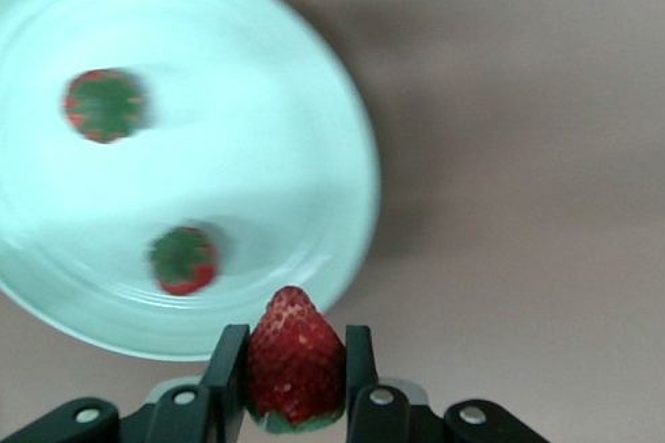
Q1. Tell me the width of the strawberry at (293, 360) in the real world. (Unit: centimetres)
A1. 2.7 cm

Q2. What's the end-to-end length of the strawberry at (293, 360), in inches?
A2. 1.5 in

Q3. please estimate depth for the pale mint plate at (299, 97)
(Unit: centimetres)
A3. 22.8 cm

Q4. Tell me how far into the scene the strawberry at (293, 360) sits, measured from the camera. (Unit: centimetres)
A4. 13.6 cm

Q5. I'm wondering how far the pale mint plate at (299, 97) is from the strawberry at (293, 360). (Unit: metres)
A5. 0.121 m

